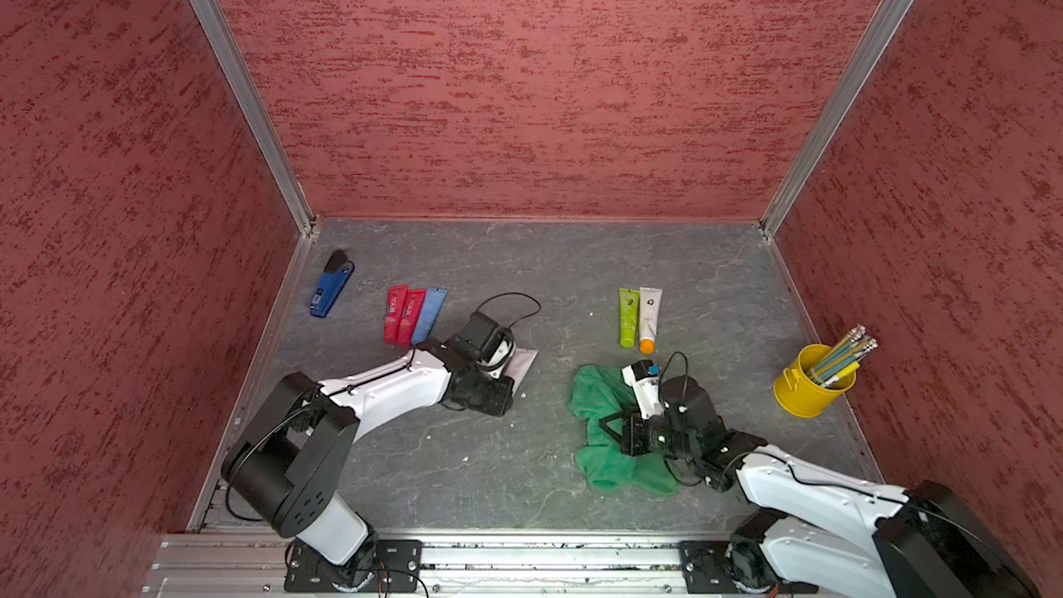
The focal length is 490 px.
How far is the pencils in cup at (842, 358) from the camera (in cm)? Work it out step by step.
Physical size ≈ 11.6 cm
Opposite edges: (817, 382), (868, 335)
Apparent size = √((868 − 817)² + (382 − 335)²) = 69 px
Depth = focal length × physical size ÷ apparent size = 490 × 11.6 ÷ 69 = 82.4 cm
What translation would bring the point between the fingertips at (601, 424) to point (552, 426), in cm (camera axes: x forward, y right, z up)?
3.2, -8.5, -1.5
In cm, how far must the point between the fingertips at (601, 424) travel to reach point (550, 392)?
12.0
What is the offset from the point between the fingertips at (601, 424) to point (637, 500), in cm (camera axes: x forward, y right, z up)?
-4.6, 5.3, -11.5
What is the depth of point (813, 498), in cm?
52.5
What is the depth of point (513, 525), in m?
0.794
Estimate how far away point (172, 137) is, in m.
0.789
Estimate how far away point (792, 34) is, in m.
0.901
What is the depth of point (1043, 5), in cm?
62.3
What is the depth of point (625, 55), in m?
0.924
